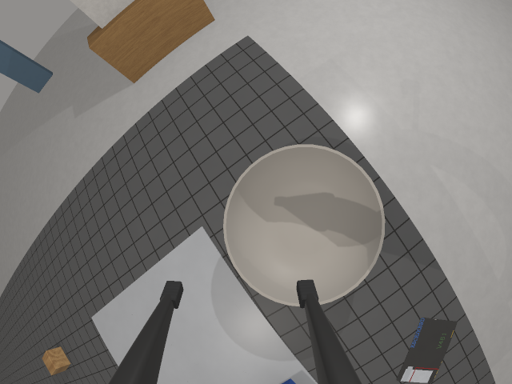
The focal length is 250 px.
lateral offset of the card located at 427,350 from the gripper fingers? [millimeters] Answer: Right: 211 millimeters
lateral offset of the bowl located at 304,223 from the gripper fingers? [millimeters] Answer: Right: 65 millimeters
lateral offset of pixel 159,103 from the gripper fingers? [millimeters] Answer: Left: 136 millimeters
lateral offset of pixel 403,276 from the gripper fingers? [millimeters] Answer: Right: 174 millimeters
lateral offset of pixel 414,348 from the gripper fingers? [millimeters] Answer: Right: 193 millimeters
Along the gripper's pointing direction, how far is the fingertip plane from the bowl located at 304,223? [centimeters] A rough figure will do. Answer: 13 centimeters
